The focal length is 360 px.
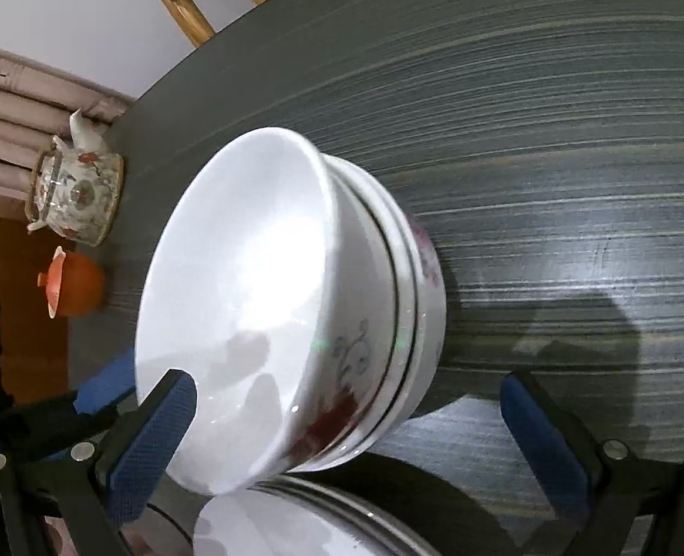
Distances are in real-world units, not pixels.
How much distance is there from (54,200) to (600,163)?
0.523 m

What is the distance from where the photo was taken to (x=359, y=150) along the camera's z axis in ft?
0.627

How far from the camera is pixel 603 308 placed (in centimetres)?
11.4

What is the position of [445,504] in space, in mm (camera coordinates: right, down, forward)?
(47, 104, 138)

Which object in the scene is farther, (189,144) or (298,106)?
(189,144)

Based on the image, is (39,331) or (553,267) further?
(39,331)

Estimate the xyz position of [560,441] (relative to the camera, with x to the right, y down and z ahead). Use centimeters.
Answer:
(5.2, 3.9, 6.8)

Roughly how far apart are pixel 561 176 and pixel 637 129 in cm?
4.6

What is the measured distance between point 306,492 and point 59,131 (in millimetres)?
1038

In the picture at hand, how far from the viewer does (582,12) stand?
4.75 inches

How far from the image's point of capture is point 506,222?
0.142 m

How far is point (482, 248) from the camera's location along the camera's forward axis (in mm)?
147

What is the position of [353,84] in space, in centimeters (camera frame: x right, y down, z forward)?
(0.7, -11.9, 20.1)

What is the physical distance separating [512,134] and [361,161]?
0.081 metres

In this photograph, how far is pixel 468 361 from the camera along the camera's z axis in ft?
0.473

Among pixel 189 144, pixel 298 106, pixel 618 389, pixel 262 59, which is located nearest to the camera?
pixel 618 389

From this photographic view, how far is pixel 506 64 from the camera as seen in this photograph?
14.7 cm

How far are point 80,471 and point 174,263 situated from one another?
0.111 metres

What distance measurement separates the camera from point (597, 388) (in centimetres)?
11.1

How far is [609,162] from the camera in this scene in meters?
0.117

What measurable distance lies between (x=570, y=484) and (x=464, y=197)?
0.412 feet

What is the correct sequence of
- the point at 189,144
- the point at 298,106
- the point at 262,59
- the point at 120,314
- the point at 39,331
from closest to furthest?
the point at 298,106 < the point at 262,59 < the point at 189,144 < the point at 120,314 < the point at 39,331

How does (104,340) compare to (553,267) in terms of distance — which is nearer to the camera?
(553,267)
